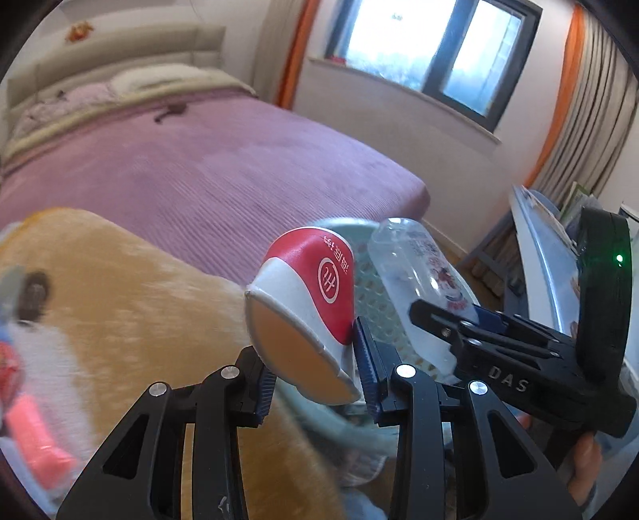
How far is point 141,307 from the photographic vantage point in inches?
5.15

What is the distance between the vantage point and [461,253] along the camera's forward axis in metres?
1.654

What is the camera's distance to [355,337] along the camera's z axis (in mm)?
102

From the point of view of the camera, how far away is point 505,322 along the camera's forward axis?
14.5cm

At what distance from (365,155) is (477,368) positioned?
1091 mm

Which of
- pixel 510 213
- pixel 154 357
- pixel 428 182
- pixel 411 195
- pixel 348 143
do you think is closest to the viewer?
pixel 154 357

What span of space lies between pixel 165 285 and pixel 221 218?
1.237ft

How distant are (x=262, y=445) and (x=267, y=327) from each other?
0.090 meters

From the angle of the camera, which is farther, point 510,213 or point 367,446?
point 510,213

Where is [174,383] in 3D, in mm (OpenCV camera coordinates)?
(-83, 68, 112)

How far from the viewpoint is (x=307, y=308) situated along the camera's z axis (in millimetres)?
80

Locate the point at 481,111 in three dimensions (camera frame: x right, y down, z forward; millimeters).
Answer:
(1121, -1071, 1178)

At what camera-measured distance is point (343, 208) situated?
25.63 inches

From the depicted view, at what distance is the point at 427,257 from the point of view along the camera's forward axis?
17.9 cm

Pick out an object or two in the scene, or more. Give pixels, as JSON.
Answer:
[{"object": "pale green basket", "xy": [372, 304]}]

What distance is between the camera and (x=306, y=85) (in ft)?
5.726

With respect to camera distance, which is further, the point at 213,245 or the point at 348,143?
the point at 348,143

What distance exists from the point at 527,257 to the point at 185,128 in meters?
1.355
